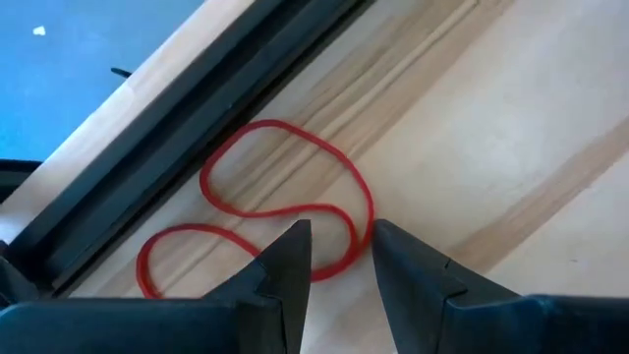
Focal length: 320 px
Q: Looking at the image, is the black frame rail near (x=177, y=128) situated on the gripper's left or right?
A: left
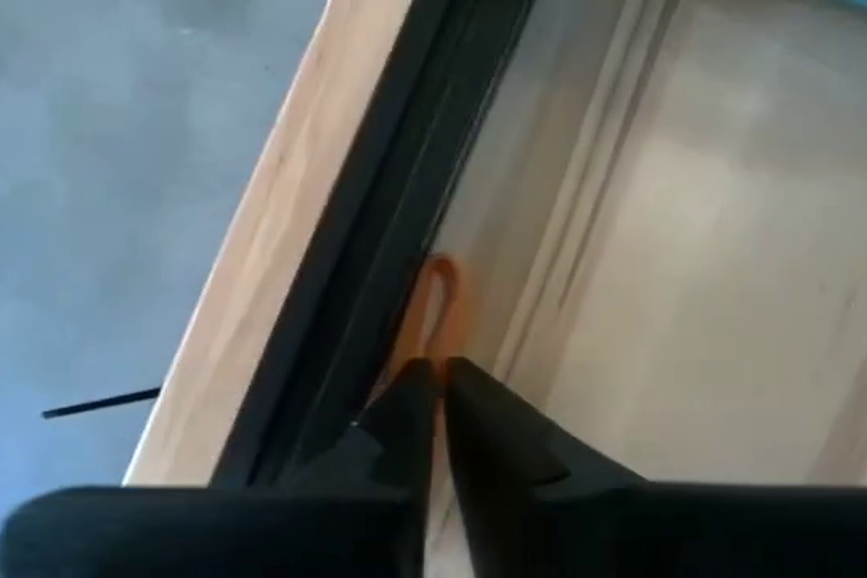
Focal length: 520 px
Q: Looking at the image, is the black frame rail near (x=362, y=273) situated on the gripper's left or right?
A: left
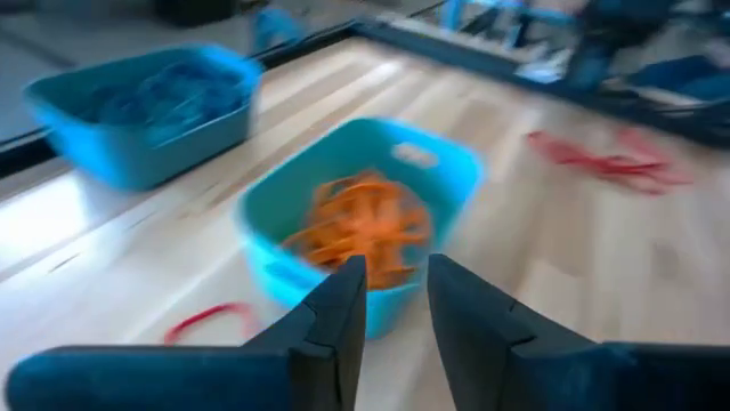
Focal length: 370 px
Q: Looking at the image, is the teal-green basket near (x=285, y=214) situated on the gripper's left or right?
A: left
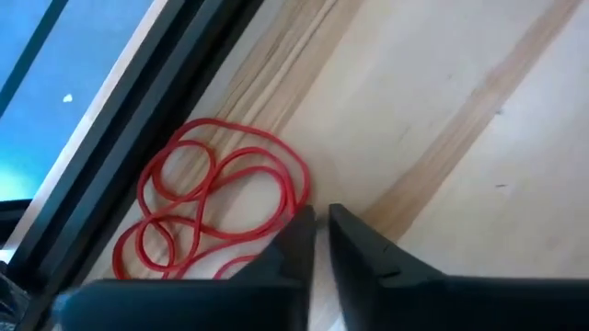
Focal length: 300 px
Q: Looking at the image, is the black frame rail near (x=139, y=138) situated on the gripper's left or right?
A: left
